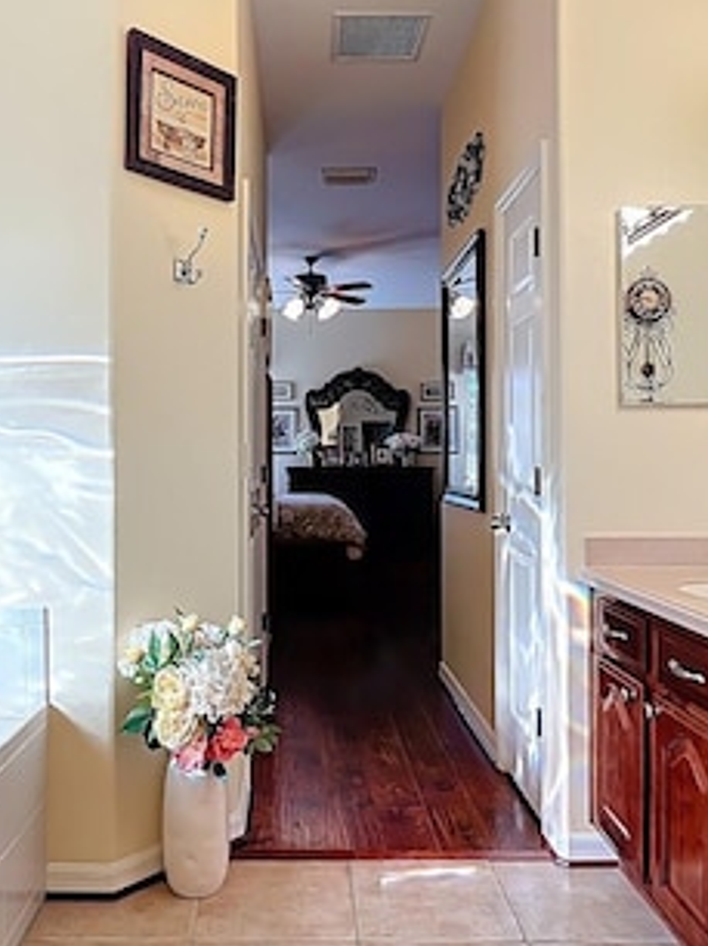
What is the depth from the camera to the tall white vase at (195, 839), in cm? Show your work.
Edge pixels: (195, 771), (195, 899)
Actual span across the view: about 33.5 cm
Span in the image = 899 - 771 = 128 px
Focal length: about 890 px
Depth = focal length * actual span / span in the image = 890 * 33.5 / 128 = 232.9 cm
